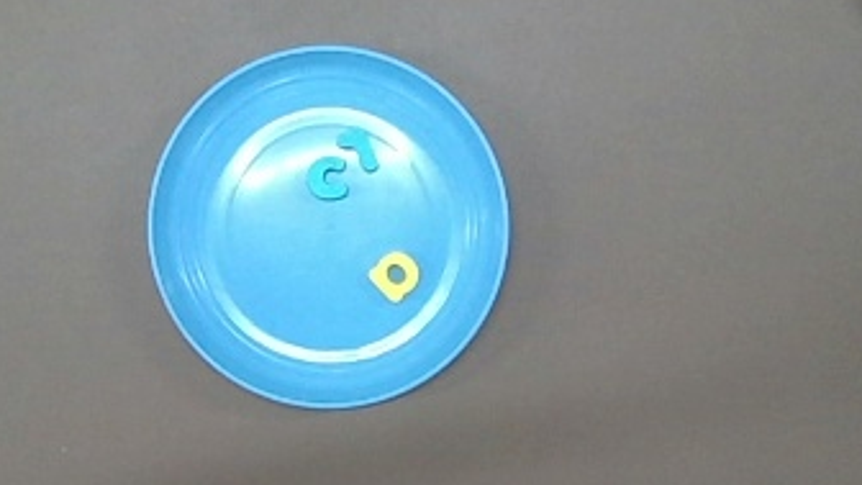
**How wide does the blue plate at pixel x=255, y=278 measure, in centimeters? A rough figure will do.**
20

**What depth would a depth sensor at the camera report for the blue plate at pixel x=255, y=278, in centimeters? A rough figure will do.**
56

